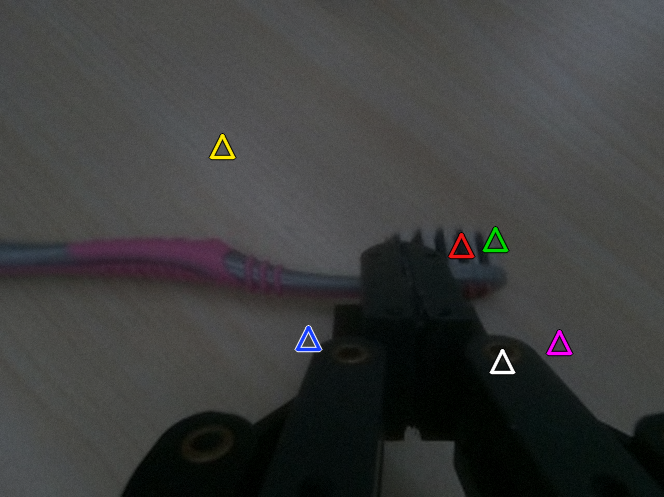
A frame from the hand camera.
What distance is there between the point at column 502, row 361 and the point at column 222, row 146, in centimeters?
approximately 10.3 cm
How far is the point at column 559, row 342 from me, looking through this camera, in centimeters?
approximately 11.8 cm
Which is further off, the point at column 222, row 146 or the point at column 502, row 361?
the point at column 222, row 146
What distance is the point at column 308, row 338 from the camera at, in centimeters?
approximately 11.7 cm
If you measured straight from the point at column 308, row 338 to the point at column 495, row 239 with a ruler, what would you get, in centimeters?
approximately 6.1 cm
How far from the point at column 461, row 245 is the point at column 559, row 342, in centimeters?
approximately 3.7 cm
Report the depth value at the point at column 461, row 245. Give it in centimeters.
approximately 12.7 cm
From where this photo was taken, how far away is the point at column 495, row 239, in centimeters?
approximately 12.9 cm
